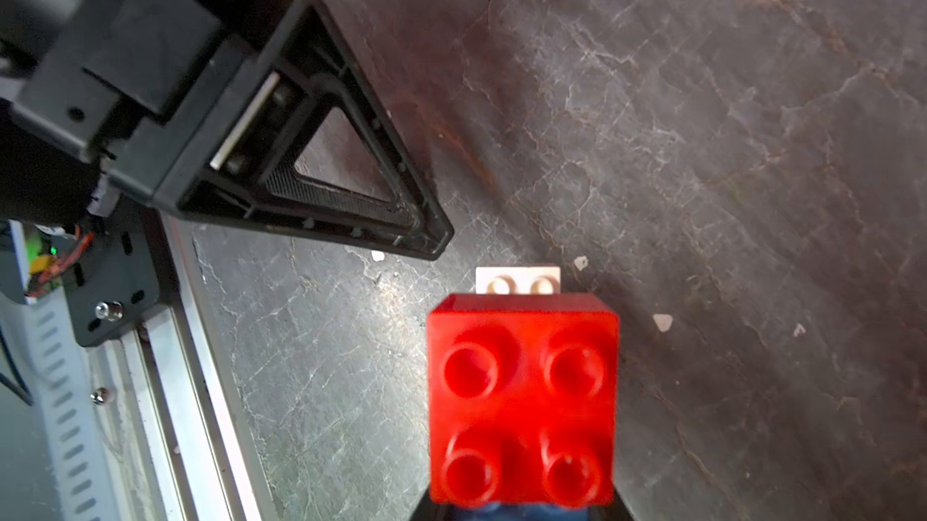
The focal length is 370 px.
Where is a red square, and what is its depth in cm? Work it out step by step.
Position in the image: (523, 356)
Opposite edges: (428, 401), (615, 400)
Span in the image = √((615 − 428)² + (401 − 400)²) = 187 px
Actual span ≈ 3.1 cm
Distance from the camera = focal length × actual span / span in the image = 370 × 3.1 / 187 = 6.1 cm
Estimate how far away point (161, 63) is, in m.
0.086
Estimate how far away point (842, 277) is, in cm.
17.0
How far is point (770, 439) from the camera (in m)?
0.168
